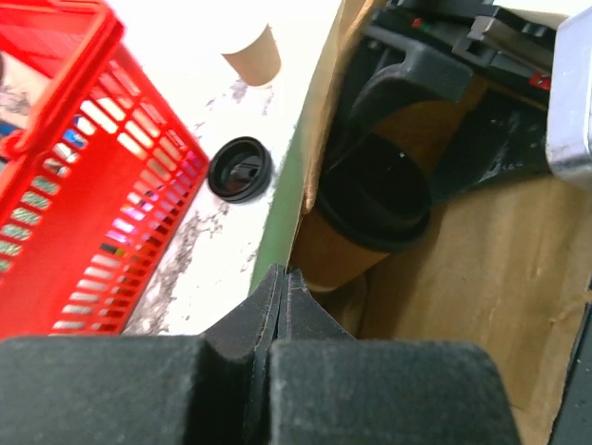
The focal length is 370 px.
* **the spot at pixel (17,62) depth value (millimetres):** 463
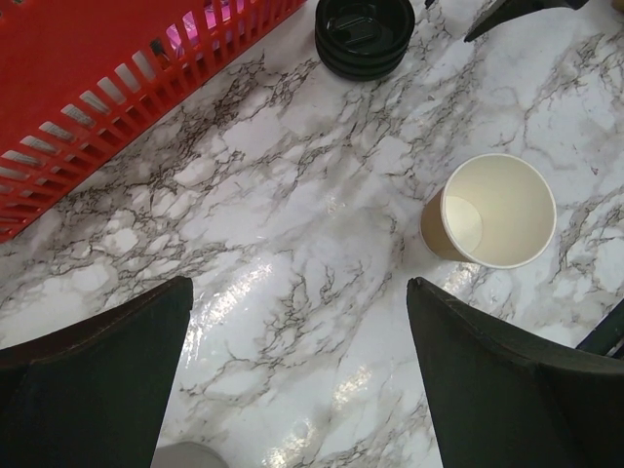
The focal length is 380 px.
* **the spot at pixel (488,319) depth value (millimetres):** 100
